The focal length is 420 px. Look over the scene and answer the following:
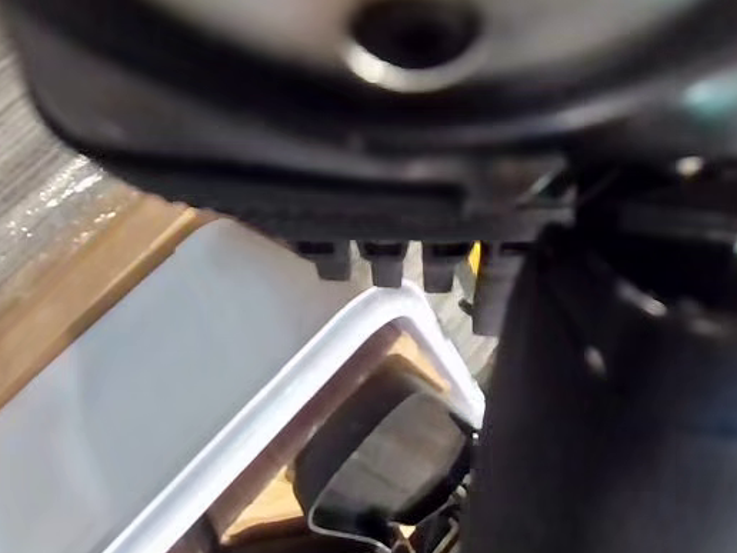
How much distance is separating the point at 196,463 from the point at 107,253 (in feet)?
1.180

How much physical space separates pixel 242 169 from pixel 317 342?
28.0cm

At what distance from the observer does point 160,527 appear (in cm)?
32.2

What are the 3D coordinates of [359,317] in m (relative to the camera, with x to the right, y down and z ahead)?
(-0.007, 0.032, 0.325)

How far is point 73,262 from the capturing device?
1.999ft

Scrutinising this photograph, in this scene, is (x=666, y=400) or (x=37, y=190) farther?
(x=37, y=190)

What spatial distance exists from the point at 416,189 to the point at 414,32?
1.7cm

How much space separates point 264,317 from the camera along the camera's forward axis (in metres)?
0.373

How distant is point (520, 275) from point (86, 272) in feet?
2.098

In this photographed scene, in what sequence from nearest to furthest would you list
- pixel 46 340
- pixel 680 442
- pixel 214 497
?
pixel 680 442 → pixel 214 497 → pixel 46 340

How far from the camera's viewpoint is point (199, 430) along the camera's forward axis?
1.108 ft

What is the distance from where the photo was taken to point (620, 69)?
4.3cm

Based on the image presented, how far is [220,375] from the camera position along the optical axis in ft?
1.186

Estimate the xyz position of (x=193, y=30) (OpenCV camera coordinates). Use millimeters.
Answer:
(-17, -24, 46)

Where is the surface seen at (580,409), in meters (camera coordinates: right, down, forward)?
(0.025, 0.016, 0.047)

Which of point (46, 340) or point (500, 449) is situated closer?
point (500, 449)

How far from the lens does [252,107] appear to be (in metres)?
0.050

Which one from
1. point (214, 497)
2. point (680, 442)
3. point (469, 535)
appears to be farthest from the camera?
point (214, 497)

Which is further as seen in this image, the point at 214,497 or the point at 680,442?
the point at 214,497

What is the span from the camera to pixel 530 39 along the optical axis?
0.043 meters

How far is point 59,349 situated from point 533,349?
23.79 inches

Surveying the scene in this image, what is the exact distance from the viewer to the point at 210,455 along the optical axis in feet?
1.061
